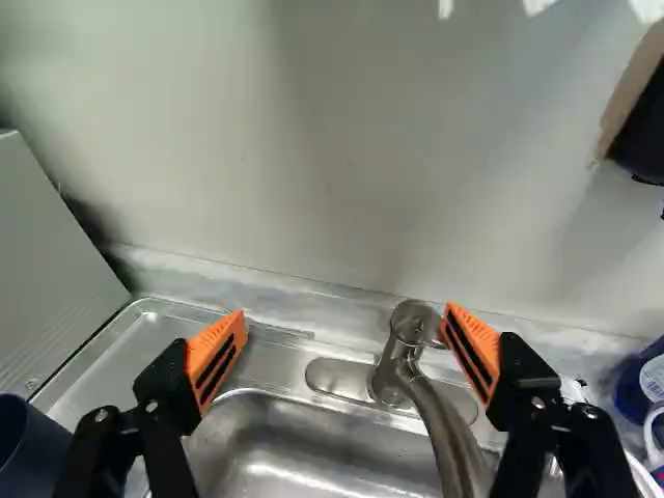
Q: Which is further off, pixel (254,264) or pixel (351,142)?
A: Pixel (254,264)
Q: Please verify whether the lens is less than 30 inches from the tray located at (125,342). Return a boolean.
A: True
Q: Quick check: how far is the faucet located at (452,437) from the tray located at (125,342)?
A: 20.3 inches
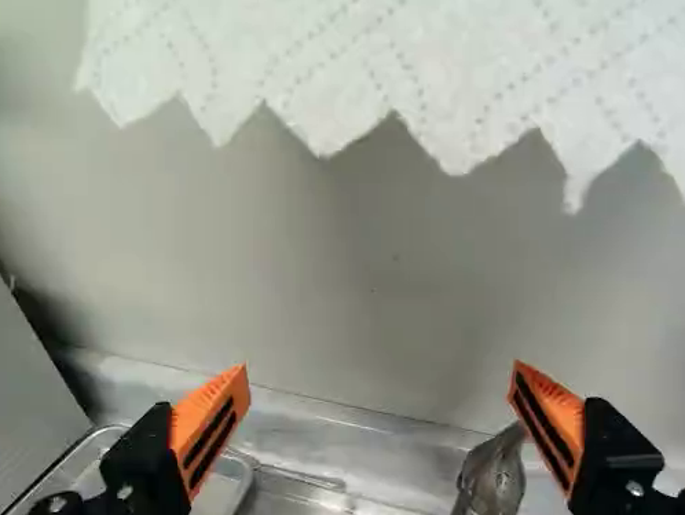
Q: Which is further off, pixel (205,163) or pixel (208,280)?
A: Pixel (208,280)
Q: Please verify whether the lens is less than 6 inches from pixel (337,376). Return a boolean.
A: False
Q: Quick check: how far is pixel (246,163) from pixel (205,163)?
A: 1.6 inches
